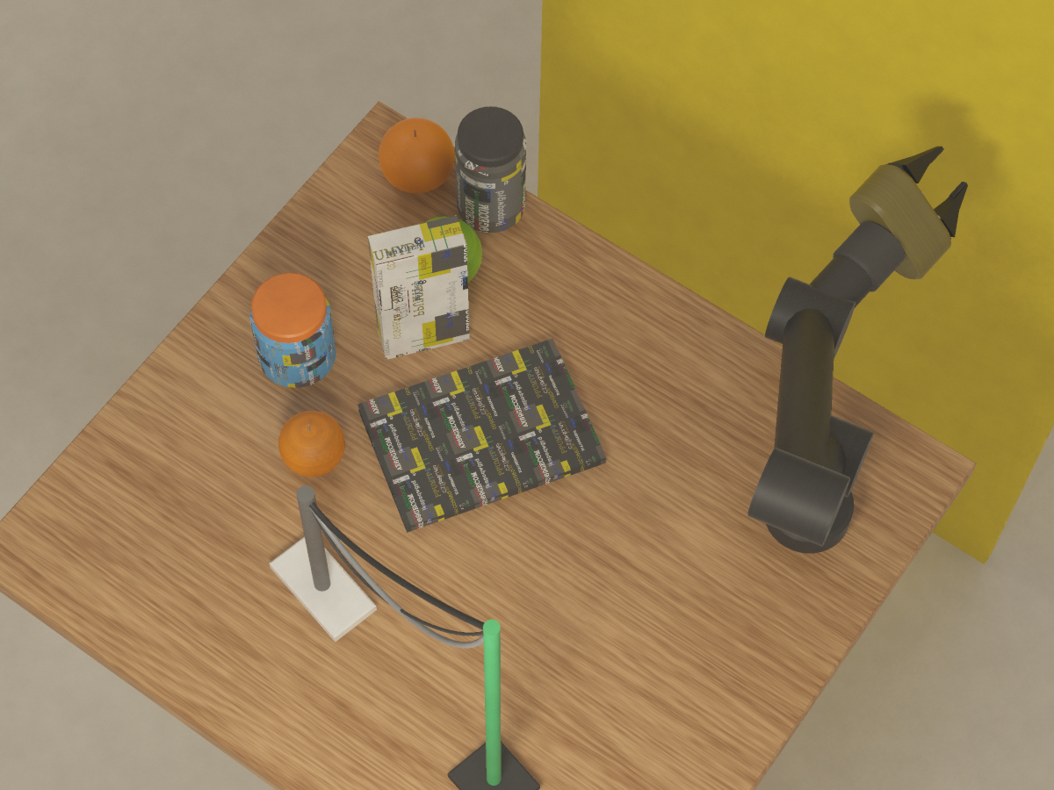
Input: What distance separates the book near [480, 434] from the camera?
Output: 2.3 m
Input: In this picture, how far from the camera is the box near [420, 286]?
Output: 2.2 m
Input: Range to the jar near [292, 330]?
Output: 2.2 m
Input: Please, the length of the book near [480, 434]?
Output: 0.2 m
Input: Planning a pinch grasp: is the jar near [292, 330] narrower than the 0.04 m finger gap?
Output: no
